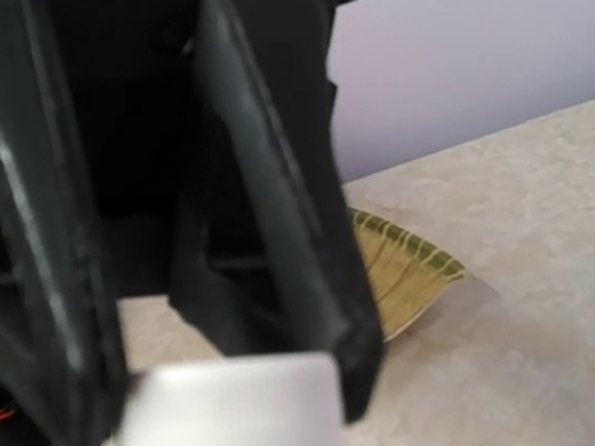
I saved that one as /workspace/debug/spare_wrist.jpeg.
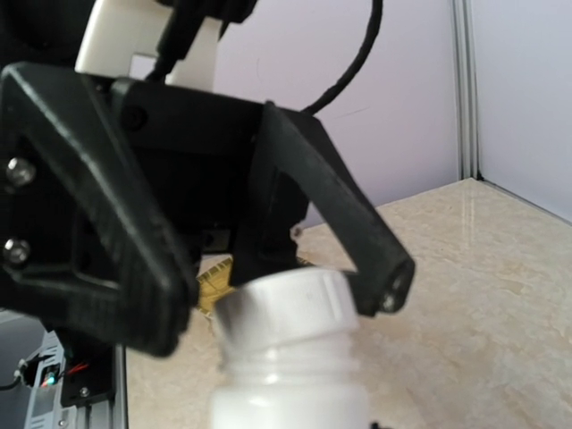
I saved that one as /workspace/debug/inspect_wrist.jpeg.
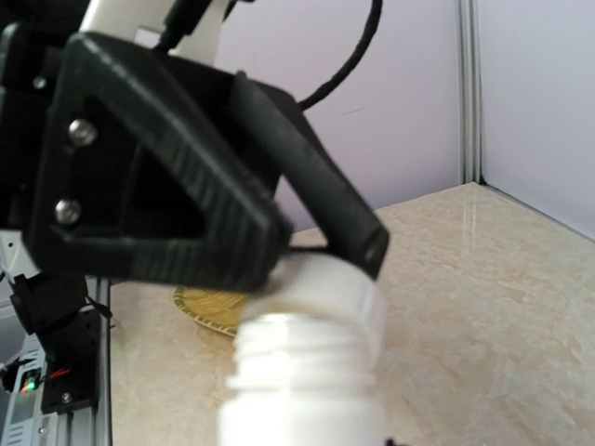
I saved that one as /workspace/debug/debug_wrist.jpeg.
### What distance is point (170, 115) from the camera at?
The depth is 93 mm.

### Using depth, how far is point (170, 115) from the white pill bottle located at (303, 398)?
It comes to 60 mm.

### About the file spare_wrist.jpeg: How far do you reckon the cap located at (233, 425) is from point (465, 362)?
roughly 459 mm

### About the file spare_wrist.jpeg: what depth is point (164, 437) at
Estimated at 75 mm.

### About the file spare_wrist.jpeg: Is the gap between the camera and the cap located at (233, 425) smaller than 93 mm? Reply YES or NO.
YES

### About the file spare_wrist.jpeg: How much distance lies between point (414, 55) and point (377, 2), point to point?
70 mm or so.

